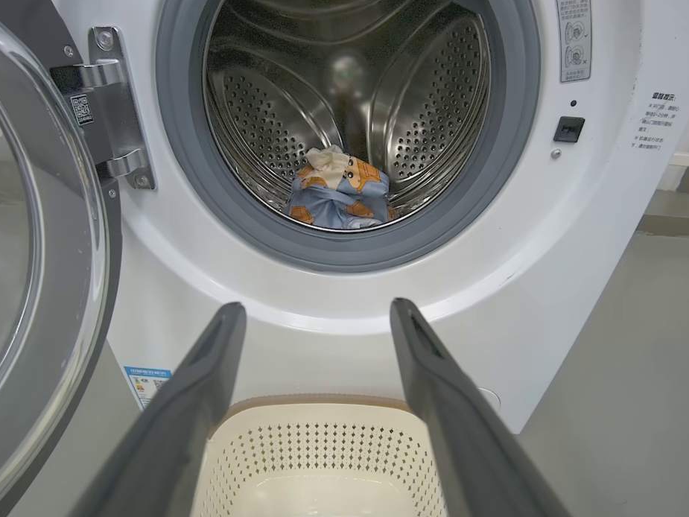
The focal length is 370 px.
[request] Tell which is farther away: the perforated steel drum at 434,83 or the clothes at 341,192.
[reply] the perforated steel drum
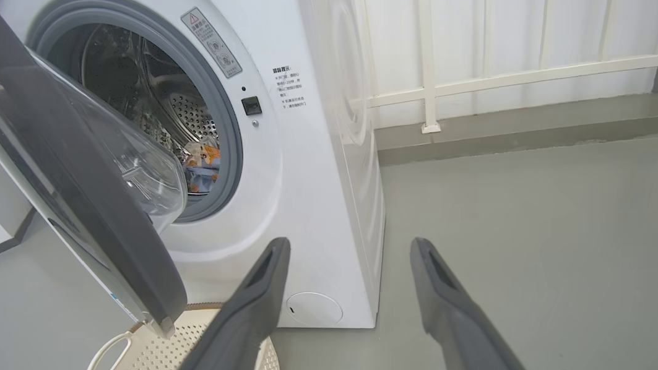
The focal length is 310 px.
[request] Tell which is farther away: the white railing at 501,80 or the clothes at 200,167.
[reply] the white railing
